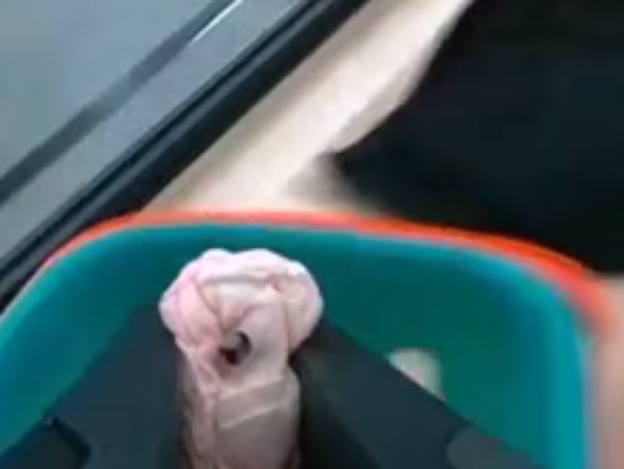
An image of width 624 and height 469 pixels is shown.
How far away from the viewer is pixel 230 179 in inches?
18.49

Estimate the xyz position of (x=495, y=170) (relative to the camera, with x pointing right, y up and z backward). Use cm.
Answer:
(7.7, 2.8, -41.8)

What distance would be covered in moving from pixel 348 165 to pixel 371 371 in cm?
36.4

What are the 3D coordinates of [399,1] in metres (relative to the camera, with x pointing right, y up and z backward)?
(0.051, 0.142, -0.571)

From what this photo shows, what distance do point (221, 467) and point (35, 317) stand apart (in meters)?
0.214

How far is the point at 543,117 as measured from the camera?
437mm

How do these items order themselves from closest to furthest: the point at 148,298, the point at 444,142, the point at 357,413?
1. the point at 357,413
2. the point at 148,298
3. the point at 444,142

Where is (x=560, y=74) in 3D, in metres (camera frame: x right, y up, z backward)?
(0.114, 0.076, -0.458)

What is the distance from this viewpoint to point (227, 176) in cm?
47.1

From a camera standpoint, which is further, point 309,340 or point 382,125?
point 382,125

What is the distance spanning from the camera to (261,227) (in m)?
0.315

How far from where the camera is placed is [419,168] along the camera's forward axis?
1.414ft

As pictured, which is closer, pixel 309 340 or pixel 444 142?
pixel 309 340

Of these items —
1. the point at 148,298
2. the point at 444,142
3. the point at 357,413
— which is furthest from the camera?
the point at 444,142

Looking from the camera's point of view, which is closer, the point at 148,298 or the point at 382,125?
the point at 148,298

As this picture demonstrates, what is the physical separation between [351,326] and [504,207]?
123mm

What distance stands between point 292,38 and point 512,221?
7.48 inches

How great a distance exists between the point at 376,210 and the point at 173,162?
11.1cm

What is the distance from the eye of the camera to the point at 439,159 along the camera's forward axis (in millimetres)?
430

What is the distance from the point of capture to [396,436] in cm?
7.5

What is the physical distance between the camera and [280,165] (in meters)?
0.472

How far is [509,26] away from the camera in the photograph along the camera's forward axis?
0.496 meters

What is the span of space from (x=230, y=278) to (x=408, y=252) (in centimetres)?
20.6
